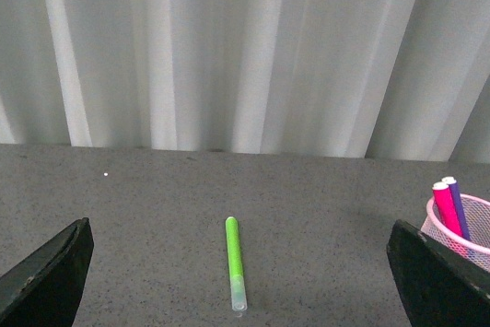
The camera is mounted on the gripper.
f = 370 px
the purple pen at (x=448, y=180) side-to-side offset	right 10 in
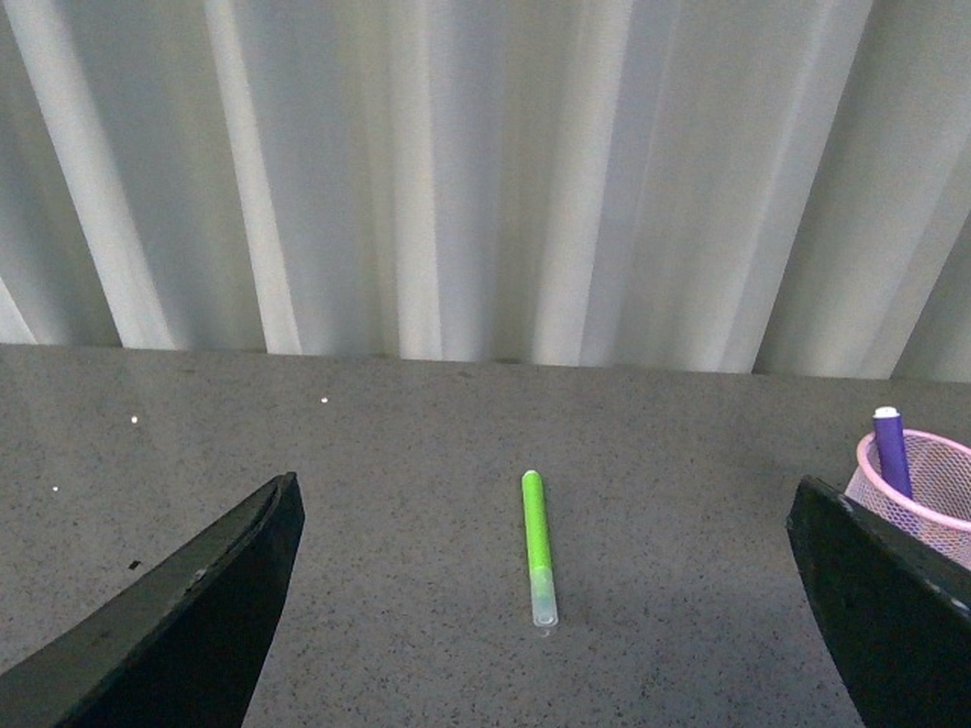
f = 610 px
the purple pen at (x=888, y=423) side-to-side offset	right 10 in
